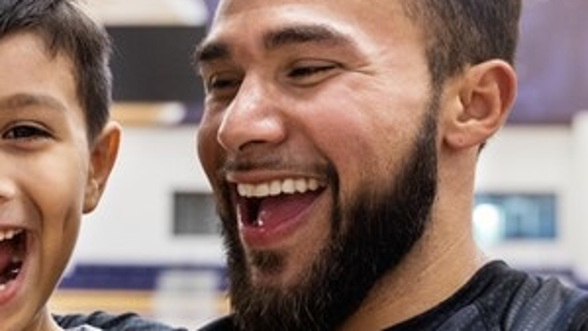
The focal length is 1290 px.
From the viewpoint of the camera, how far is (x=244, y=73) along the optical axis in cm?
136

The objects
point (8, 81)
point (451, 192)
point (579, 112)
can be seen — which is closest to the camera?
point (8, 81)

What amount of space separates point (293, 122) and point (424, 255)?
0.62 feet

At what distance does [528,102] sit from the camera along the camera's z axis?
12.1 meters

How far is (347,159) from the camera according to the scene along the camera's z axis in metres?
1.29

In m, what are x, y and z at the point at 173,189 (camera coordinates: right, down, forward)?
(-1.16, 0.23, 12.35)

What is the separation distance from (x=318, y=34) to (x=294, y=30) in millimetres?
24

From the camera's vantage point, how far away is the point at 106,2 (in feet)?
38.4

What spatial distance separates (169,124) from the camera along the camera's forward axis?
479 inches

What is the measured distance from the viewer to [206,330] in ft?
4.74

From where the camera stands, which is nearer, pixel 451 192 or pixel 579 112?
pixel 451 192

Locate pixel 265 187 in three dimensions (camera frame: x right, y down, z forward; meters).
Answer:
(-0.03, 0.02, 1.33)

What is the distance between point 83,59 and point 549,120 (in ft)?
36.9

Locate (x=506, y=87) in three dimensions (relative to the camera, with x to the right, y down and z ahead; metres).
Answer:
(0.23, -0.08, 1.39)

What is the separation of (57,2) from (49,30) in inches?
1.4

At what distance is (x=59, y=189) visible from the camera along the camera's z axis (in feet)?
3.75

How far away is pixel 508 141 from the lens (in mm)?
12200

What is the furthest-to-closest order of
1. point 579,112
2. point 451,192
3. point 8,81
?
point 579,112, point 451,192, point 8,81

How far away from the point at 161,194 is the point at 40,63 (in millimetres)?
11257

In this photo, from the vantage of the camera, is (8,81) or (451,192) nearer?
(8,81)

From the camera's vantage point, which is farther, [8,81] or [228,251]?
[228,251]

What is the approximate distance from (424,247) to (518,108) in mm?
10928

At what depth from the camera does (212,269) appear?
1227 cm
